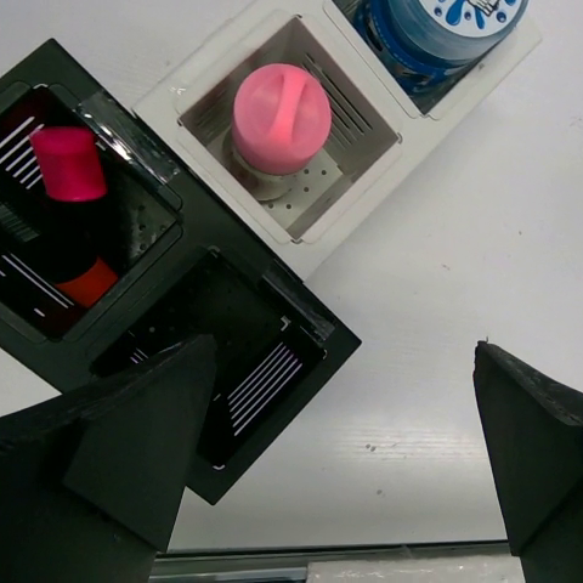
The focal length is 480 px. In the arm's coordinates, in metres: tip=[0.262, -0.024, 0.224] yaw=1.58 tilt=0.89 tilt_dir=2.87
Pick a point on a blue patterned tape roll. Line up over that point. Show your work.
Blue patterned tape roll: pixel (440, 30)
Going straight down, the gripper lands at: (292, 322)
Offset right in the image ≈ 0.057 m
Offset up in the image ≈ 0.128 m
Image right, in the arm's axes = (cos(yaw), sin(yaw)) = (cos(1.58), sin(1.58)) = (-0.009, 1.000)
Image up, in the arm's axes = (-sin(yaw), cos(yaw)) = (-1.000, -0.009)
Move = offset right × image right + offset up × image up = 0.057 × (-0.009, 1.000) + 0.128 × (-1.000, -0.009) = (-0.129, 0.056) m
Target = tip + move = (0.262, -0.024) + (-0.129, 0.056) = (0.133, 0.032) m
Length of the move = √((-0.129)² + 0.056²) = 0.141 m
Lined up before the move (within 0.02 m)? 0.141 ≥ 0.02, so no
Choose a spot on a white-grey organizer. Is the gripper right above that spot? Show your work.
White-grey organizer: pixel (203, 91)
Going straight down, the gripper lands at: (292, 322)
Offset right in the image ≈ -0.040 m
Offset up in the image ≈ 0.103 m
Image right, in the arm's axes = (cos(yaw), sin(yaw)) = (cos(1.58), sin(1.58)) = (-0.009, 1.000)
Image up, in the arm's axes = (-sin(yaw), cos(yaw)) = (-1.000, -0.009)
Move = offset right × image right + offset up × image up = -0.040 × (-0.009, 1.000) + 0.103 × (-1.000, -0.009) = (-0.103, -0.041) m
Target = tip + move = (0.262, -0.024) + (-0.103, -0.041) = (0.159, -0.065) m
Length of the move = √((-0.103)² + (-0.041)²) = 0.111 m
Lined up (within 0.02 m)? 0.111 ≥ 0.02, so no
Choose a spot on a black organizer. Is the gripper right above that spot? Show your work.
Black organizer: pixel (258, 377)
Going straight down, the gripper lands at: (292, 322)
Offset right in the image ≈ -0.008 m
Offset up in the image ≈ -0.039 m
Image right, in the arm's axes = (cos(yaw), sin(yaw)) = (cos(1.58), sin(1.58)) = (-0.009, 1.000)
Image up, in the arm's axes = (-sin(yaw), cos(yaw)) = (-1.000, -0.009)
Move = offset right × image right + offset up × image up = -0.008 × (-0.009, 1.000) + (-0.039) × (-1.000, -0.009) = (0.039, -0.008) m
Target = tip + move = (0.262, -0.024) + (0.039, -0.008) = (0.301, -0.032) m
Length of the move = √(0.039² + (-0.008)²) = 0.040 m
Lined up (within 0.02 m)? 0.040 ≥ 0.02, so no
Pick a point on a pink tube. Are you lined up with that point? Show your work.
Pink tube: pixel (282, 115)
Going straight down, the gripper lands at: (292, 322)
Offset right in the image ≈ -0.009 m
Offset up in the image ≈ 0.088 m
Image right, in the arm's axes = (cos(yaw), sin(yaw)) = (cos(1.58), sin(1.58)) = (-0.009, 1.000)
Image up, in the arm's axes = (-sin(yaw), cos(yaw)) = (-1.000, -0.009)
Move = offset right × image right + offset up × image up = -0.009 × (-0.009, 1.000) + 0.088 × (-1.000, -0.009) = (-0.088, -0.010) m
Target = tip + move = (0.262, -0.024) + (-0.088, -0.010) = (0.174, -0.034) m
Length of the move = √((-0.088)² + (-0.010)²) = 0.089 m
Lined up (within 0.02 m)? 0.089 ≥ 0.02, so no
